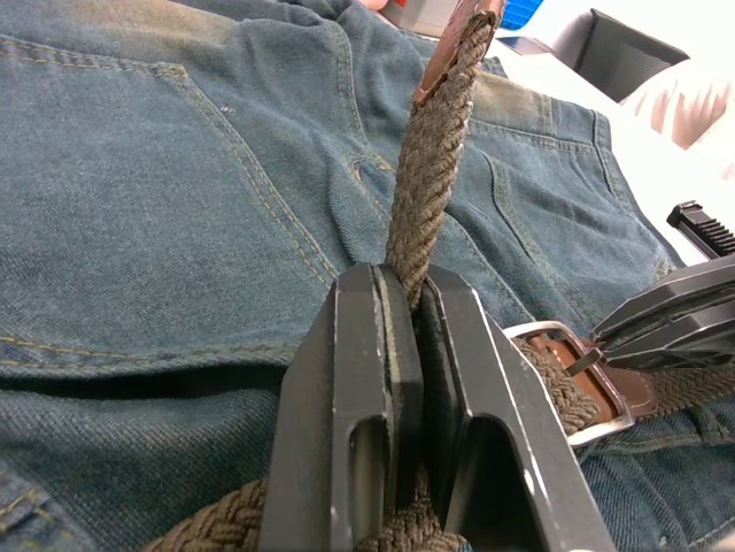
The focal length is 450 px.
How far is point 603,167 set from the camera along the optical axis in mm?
393

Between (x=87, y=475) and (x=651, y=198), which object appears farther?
(x=651, y=198)

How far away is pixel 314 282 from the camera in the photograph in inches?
6.78

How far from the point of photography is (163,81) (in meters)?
0.230

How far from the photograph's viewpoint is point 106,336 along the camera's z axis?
0.125 metres

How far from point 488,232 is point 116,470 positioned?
197 mm

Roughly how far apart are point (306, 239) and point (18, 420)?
0.368 feet

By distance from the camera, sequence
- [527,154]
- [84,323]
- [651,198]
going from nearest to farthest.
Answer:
[84,323]
[527,154]
[651,198]

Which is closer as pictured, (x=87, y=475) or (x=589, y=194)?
(x=87, y=475)

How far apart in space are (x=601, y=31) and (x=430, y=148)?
3.426 ft

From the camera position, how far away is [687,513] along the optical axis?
0.539 feet

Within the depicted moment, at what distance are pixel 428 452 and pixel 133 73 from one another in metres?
0.236

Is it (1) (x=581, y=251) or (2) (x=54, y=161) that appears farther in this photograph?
(1) (x=581, y=251)

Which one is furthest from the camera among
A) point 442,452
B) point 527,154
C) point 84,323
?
point 527,154

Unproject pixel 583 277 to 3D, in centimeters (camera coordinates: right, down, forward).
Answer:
(12.3, 0.3, 25.4)

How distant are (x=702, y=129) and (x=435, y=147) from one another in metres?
1.036

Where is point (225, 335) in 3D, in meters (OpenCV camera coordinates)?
(-0.043, 0.019, 0.140)

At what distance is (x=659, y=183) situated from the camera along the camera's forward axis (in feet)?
1.604

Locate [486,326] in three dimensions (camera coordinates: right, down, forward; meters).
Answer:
(0.018, 0.008, 0.069)

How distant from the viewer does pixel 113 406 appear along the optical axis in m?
0.113

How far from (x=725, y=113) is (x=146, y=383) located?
42.19 inches

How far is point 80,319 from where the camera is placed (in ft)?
0.414

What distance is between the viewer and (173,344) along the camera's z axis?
131 mm
